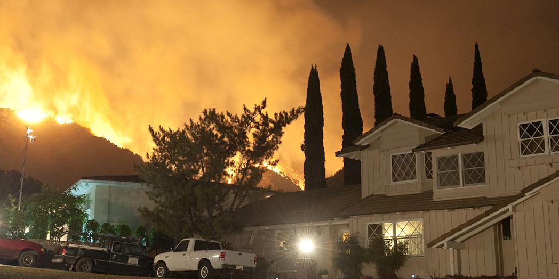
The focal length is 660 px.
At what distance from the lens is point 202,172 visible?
3438 centimetres

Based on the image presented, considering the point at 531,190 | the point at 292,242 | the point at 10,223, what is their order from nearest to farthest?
the point at 531,190 → the point at 292,242 → the point at 10,223

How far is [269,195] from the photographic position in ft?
131

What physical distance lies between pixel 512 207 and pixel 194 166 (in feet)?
56.0

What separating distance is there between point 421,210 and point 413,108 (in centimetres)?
2599

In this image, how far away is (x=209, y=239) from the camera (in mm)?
30237

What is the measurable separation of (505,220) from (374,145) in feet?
23.3

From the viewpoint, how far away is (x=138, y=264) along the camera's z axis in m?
28.1

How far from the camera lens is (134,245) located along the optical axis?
28320mm

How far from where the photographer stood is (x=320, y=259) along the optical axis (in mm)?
29961

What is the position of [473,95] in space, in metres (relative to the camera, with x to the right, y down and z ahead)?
(15.07, -3.41, 51.68)

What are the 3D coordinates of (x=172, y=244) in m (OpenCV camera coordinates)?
(-6.20, 6.04, 38.20)

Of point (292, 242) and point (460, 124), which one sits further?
point (292, 242)

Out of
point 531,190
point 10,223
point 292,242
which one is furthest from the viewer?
point 10,223

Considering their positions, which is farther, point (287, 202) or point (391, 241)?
point (287, 202)

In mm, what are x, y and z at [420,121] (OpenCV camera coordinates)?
(5975, -760, 28319)

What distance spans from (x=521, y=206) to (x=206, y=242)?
1221 cm

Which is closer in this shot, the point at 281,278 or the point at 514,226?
the point at 514,226

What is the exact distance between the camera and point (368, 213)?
27.5 metres

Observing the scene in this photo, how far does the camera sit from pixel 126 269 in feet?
91.0

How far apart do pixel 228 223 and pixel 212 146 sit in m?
4.06

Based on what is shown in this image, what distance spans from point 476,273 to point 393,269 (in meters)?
3.30

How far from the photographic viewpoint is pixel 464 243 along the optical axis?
24.6 meters
